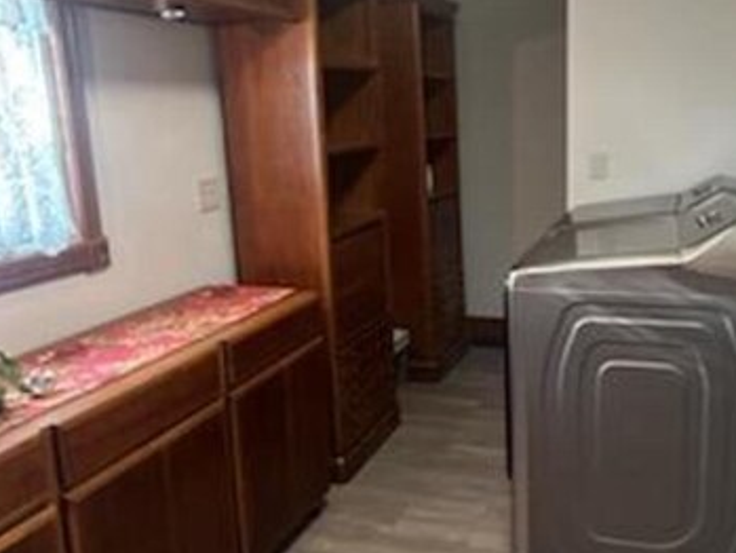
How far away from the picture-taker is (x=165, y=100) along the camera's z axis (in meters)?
2.66

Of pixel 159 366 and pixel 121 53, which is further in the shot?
pixel 121 53

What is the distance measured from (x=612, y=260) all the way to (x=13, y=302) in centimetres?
164

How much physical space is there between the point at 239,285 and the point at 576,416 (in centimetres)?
139

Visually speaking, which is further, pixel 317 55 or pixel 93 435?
pixel 317 55

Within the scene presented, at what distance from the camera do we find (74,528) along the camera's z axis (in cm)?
177

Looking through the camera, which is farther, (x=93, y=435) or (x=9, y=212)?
(x=9, y=212)

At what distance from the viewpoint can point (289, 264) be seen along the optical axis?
2.92m

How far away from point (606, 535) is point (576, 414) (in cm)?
39

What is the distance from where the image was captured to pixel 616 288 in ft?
6.66

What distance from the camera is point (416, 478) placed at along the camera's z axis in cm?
313

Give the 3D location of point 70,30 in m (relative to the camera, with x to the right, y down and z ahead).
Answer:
(-0.83, -0.70, 2.24)

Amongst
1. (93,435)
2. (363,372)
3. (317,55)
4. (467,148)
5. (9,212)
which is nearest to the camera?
(93,435)

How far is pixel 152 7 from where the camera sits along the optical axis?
2365 mm

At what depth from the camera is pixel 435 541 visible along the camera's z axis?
267cm

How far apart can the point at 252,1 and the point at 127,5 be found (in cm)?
37

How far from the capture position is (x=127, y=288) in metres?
2.55

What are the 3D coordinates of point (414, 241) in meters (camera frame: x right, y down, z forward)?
(0.26, -0.19, 4.03)

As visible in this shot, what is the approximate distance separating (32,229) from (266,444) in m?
0.93

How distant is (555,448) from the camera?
7.27ft

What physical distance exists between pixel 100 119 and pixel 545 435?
5.39ft

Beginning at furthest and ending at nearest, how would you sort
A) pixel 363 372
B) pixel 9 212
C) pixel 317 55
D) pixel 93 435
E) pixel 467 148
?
pixel 467 148
pixel 363 372
pixel 317 55
pixel 9 212
pixel 93 435

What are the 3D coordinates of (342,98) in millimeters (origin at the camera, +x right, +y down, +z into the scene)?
(-105, -825, 3522)
